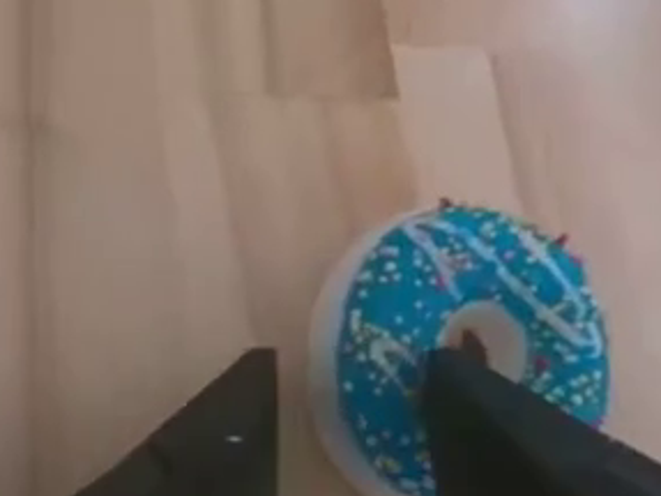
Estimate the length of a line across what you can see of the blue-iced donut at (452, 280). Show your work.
Real size: about 4.8 cm
Edges: (318, 423), (584, 271)
Apparent size = sqrt((584 - 318)^2 + (423 - 271)^2) = 306 px
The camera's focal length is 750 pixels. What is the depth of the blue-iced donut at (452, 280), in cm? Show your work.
Depth = focal length * real size / apparent size = 750 * 4.8 / 306 = 11.8 cm
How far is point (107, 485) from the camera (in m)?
0.066
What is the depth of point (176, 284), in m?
0.120
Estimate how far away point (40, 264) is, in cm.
11.4
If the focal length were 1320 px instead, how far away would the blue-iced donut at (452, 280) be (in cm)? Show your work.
Depth = focal length * real size / apparent size = 1320 * 4.8 / 306 = 20.7 cm
